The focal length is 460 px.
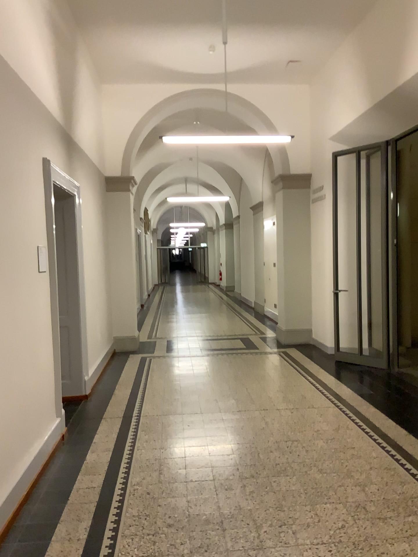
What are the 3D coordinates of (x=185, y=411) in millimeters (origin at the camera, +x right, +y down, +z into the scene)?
(-235, 1415, 4691)

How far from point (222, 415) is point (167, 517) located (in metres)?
1.75

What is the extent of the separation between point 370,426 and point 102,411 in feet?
8.64

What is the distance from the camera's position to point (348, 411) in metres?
4.55

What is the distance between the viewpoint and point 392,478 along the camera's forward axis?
128 inches

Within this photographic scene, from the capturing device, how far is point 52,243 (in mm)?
3902

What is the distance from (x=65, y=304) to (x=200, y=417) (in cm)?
176

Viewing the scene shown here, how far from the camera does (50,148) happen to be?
412 centimetres

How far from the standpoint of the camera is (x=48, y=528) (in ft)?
9.02

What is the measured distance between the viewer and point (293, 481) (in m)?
3.25

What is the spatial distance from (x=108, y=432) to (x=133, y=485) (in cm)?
101

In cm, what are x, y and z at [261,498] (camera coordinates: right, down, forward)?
(35, 149, 304)

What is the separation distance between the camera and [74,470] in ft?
11.4

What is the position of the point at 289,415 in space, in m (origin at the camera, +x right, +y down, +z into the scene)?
(0.79, 1.40, 4.49)

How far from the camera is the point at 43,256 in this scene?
3.62 meters

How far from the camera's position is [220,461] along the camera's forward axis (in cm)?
357
